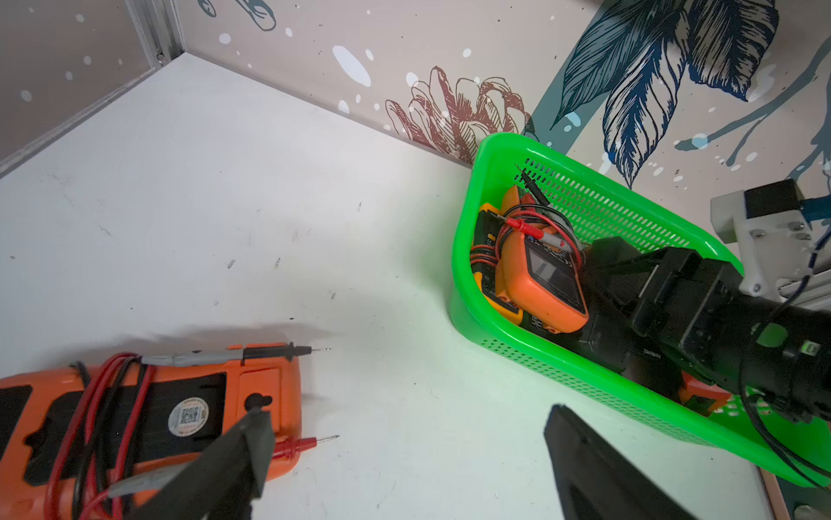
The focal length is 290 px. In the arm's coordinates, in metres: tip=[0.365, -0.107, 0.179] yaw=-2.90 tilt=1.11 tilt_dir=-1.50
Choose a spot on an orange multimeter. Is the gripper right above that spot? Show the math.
Orange multimeter: pixel (148, 419)
Where the gripper would land: (342, 451)
Offset right in the image ~ -0.120 m
Offset up in the image ~ 0.012 m
Image right, in the arm's axes = (cos(yaw), sin(yaw)) = (cos(-2.90), sin(-2.90)) = (-0.971, -0.239)
Image up, in the arm's axes = (-sin(yaw), cos(yaw)) = (0.239, -0.971)
Move = offset right * image right + offset up * image up = -0.120 * (-0.971, -0.239) + 0.012 * (0.239, -0.971) = (0.119, 0.017) m
Target = tip + move = (0.365, -0.107) + (0.119, 0.017) = (0.484, -0.090) m
Distance to move = sqrt(0.119**2 + 0.017**2) = 0.120 m
Lined up (within 0.02 m)? 0.120 >= 0.02, so no
